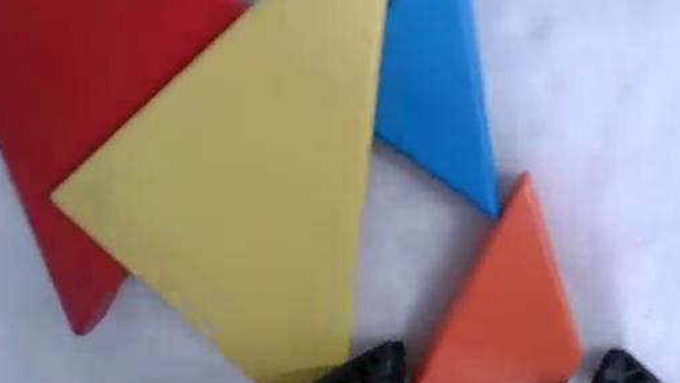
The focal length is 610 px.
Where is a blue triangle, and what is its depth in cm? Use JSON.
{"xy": [439, 74], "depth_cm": 9.1}
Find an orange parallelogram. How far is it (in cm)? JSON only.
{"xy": [493, 352], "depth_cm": 10.9}
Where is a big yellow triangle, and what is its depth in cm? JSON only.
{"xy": [258, 204], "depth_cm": 9.9}
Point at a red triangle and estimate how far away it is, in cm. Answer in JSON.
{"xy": [81, 108], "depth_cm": 9.9}
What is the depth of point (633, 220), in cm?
10.6
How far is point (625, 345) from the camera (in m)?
0.115
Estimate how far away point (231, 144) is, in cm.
9.6
